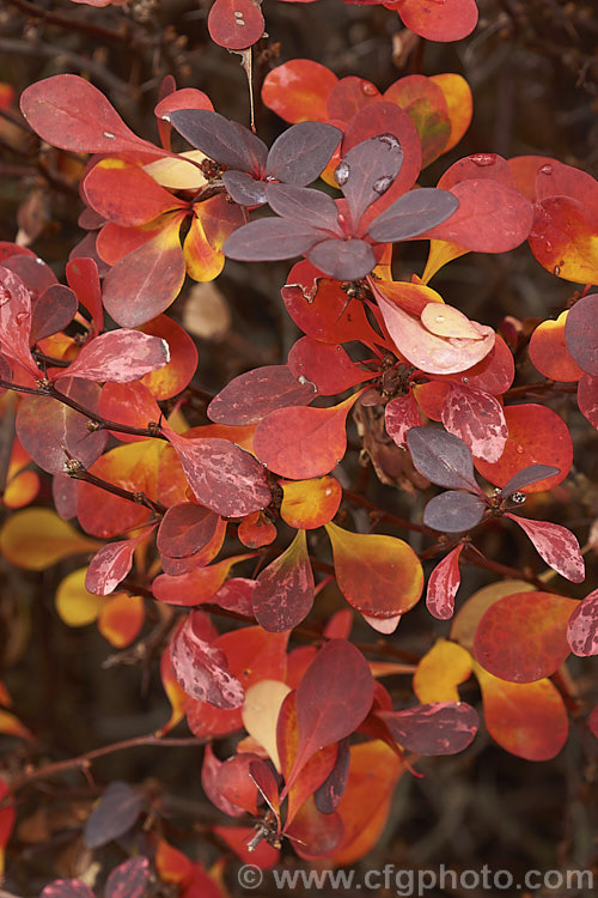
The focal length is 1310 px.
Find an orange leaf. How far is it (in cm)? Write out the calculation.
Pixel: (376, 572)
Edge pixels: (325, 528), (414, 604)
Apparent size = sqrt((414 - 325)^2 + (604 - 528)^2) = 117 px
Actual size: about 2.1 cm
Distance from the camera = focal length * actual size / apparent size = 1310 * 2.1 / 117 = 23.5 cm
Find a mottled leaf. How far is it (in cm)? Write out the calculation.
Pixel: (433, 727)
Edge pixels: (388, 727), (477, 727)
Apparent size = 477 - 388 = 89 px
Actual size: about 1.6 cm
Distance from the camera = focal length * actual size / apparent size = 1310 * 1.6 / 89 = 23.6 cm
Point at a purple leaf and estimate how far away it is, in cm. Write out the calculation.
Pixel: (258, 395)
Edge pixels: (207, 411), (311, 383)
Apparent size = sqrt((311 - 207)^2 + (411 - 383)^2) = 108 px
Actual size: about 1.8 cm
Distance from the camera = focal length * actual size / apparent size = 1310 * 1.8 / 108 = 21.8 cm
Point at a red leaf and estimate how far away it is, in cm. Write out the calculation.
Pixel: (330, 699)
Edge pixels: (285, 793), (353, 645)
Apparent size = sqrt((353 - 285)^2 + (793 - 645)^2) = 163 px
Actual size: about 2.9 cm
Distance from the camera = focal length * actual size / apparent size = 1310 * 2.9 / 163 = 23.3 cm
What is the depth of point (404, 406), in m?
0.222
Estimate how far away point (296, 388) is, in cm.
22.4
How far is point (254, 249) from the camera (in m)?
0.195
